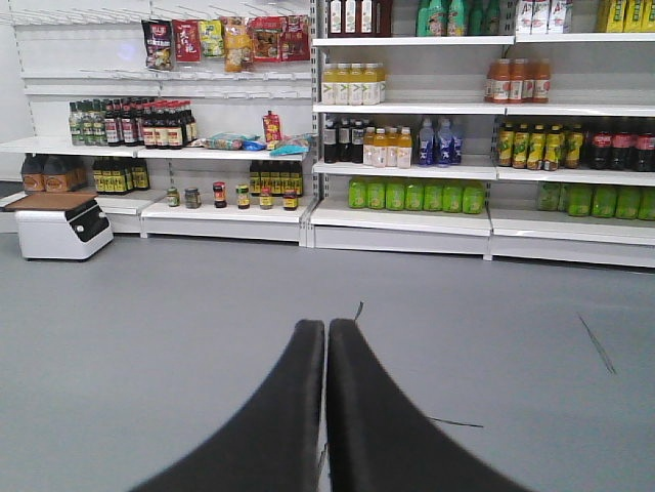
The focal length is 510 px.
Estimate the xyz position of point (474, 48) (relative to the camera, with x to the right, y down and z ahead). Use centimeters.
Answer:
(74.8, -90.3, 251.4)

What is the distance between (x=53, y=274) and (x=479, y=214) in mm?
2098

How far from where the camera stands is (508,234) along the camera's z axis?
7.835 feet

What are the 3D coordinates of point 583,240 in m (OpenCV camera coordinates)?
(1.187, 0.041, 2.317)

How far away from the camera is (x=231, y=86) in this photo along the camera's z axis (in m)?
2.863

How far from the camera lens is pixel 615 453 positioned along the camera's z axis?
132.0 cm

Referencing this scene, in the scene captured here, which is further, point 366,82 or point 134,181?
point 134,181

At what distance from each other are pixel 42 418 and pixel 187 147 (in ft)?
5.347

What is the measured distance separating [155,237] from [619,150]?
7.789 feet

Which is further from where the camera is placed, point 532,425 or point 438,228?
point 438,228

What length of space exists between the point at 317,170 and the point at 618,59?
1.511m

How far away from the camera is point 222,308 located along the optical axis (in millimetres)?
2063

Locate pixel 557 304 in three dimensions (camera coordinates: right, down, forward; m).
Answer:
(0.943, 0.296, 2.050)

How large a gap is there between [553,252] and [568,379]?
907 mm

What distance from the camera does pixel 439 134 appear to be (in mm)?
2456

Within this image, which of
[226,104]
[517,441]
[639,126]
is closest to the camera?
[517,441]

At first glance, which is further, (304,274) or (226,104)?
(226,104)

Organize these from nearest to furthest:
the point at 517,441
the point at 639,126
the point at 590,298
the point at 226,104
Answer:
the point at 517,441 → the point at 590,298 → the point at 639,126 → the point at 226,104

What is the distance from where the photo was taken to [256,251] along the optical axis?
2.609 metres

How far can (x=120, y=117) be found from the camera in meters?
2.788

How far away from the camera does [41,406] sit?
5.030 ft

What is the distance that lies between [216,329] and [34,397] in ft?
1.991

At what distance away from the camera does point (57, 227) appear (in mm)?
2487
